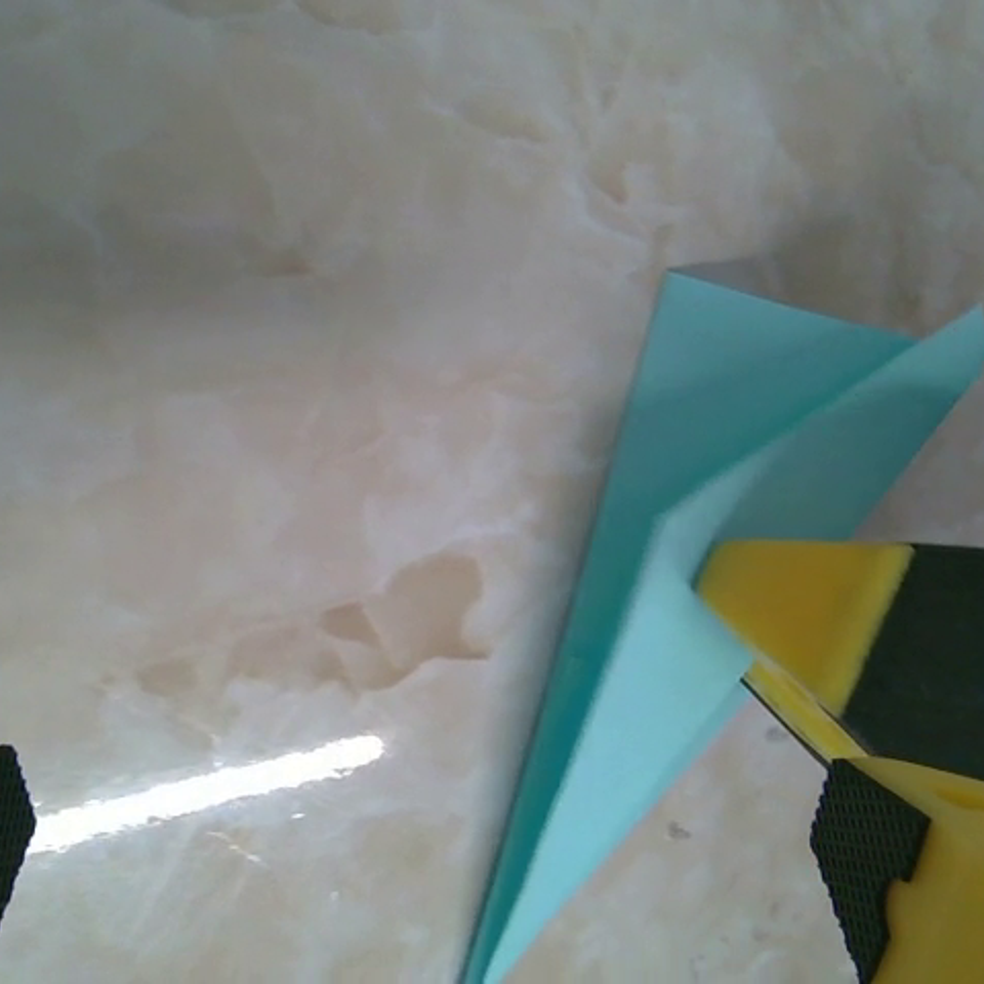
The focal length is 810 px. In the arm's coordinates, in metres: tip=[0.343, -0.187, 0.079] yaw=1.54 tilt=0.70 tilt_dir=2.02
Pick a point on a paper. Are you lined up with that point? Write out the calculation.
Paper: at (771, 415)
Going straight down, the gripper lands at: (205, 643)
Gap right in the picture ≈ 0.163 m
Gap up in the picture ≈ 0.038 m
Picture right, in the arm's axes = (cos(yaw), sin(yaw)) = (cos(1.54), sin(1.54)) = (0.031, 1.000)
Picture up, in the arm's axes = (-sin(yaw), cos(yaw)) = (-1.000, 0.031)
Move = gap right · picture right + gap up · picture up = 0.163 · (0.031, 1.000) + 0.038 · (-1.000, 0.031) = (-0.033, 0.164) m
Target = tip + move = (0.343, -0.187) + (-0.033, 0.164) = (0.310, -0.023) m
Length of the move = √((-0.033)² + 0.164²) = 0.167 m
Lined up (within 0.02 m)? 0.167 ≥ 0.02, so no
